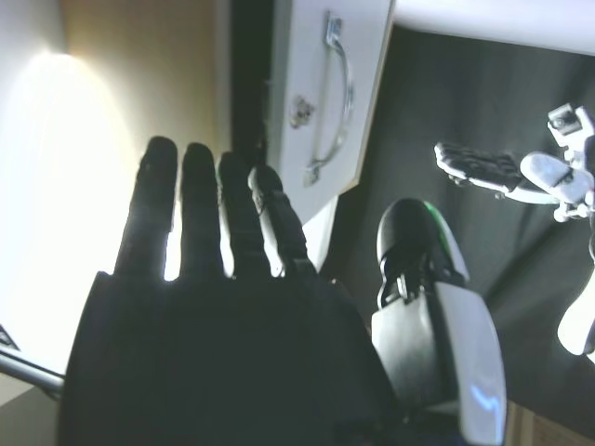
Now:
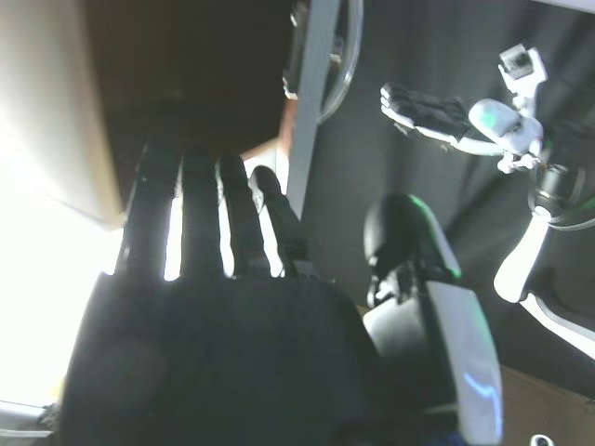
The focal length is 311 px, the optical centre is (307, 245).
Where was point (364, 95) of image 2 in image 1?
[416, 149]
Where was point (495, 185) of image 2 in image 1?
[551, 235]
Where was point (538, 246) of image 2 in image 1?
out of view
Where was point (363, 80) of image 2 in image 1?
[416, 140]
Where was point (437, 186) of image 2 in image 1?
[490, 235]
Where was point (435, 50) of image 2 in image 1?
[485, 109]
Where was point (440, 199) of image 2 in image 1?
[493, 248]
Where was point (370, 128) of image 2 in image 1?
[421, 179]
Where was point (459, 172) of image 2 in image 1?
[513, 221]
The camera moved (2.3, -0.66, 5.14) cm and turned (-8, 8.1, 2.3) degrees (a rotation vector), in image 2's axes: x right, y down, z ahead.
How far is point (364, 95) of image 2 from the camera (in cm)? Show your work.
Same point in image 1: (416, 149)
Lens distortion: small
Corrected for the turn = (416, 149) rotated by (8, -8.1, -2.3) degrees = (368, 100)
Disparity in y = 100 - 95 = 5 px, too small to triangulate
Depth ≈ 87.2 cm
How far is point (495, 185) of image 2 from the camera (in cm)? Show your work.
Same point in image 1: (551, 235)
Lens distortion: small
Corrected for the turn = (551, 235) rotated by (8, -8.1, -2.3) degrees = (488, 186)
Disparity in x = 488 - 495 = -7 px, too small to triangulate
Depth ≈ 84.2 cm
